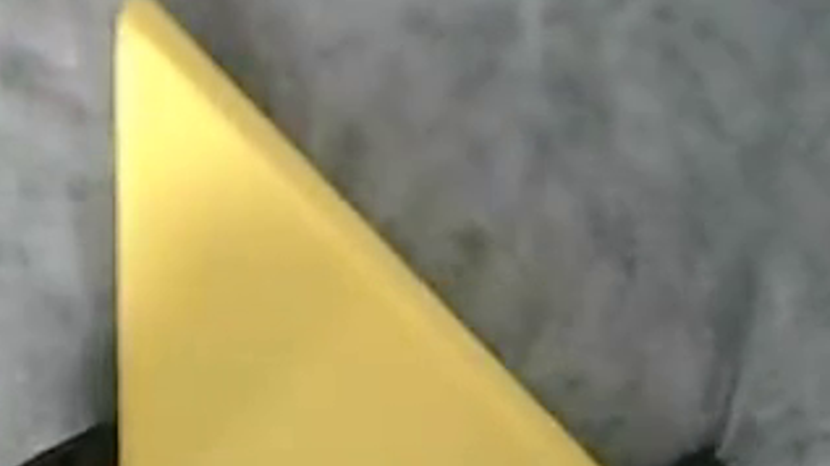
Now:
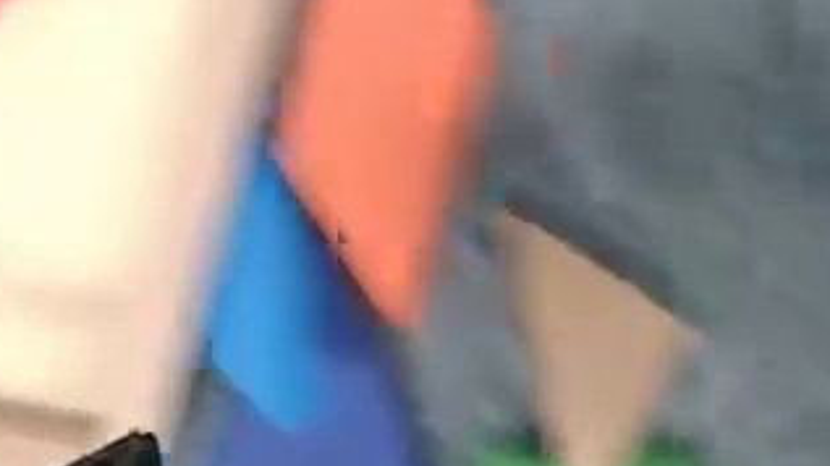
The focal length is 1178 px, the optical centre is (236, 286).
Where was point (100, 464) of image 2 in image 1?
on the gripper
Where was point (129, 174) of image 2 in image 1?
out of view
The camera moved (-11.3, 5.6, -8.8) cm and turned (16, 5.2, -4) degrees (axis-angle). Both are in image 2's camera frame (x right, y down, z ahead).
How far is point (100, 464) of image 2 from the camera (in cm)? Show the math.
In image 1: it moves with the camera, so can't triangulate
Depth ≈ 11.9 cm
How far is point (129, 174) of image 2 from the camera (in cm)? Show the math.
In image 1: out of view, so can't triangulate
Depth ≈ 18.6 cm
